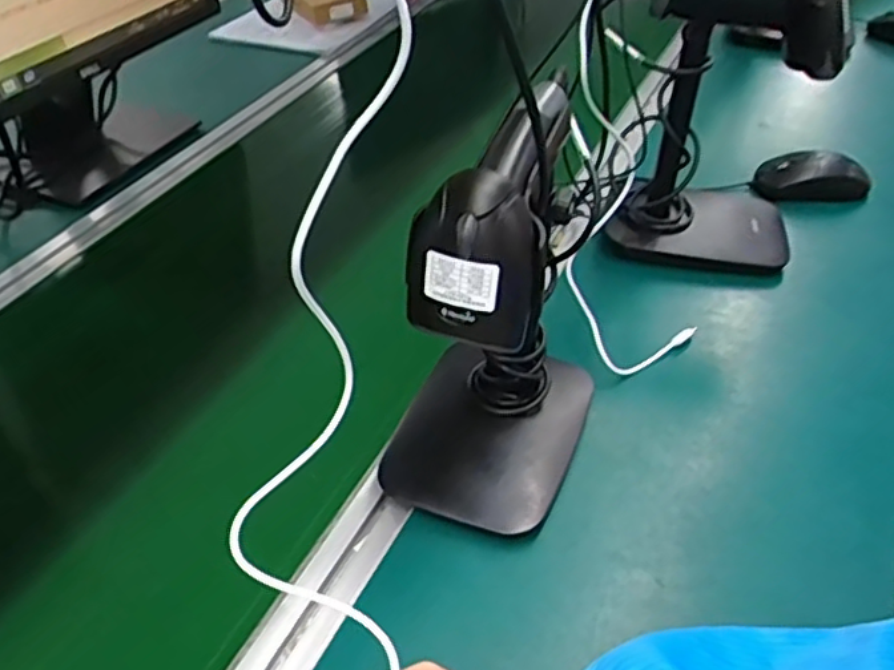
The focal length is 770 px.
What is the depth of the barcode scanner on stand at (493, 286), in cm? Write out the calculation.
Edges: (519, 99), (464, 526)
Actual size ≈ 26.8 cm
Size in the image = √((519 − 464)² + (526 − 99)²) = 431 px
Depth = focal length × actual size ÷ size in the image = 770 × 26.8 ÷ 431 = 47.9 cm
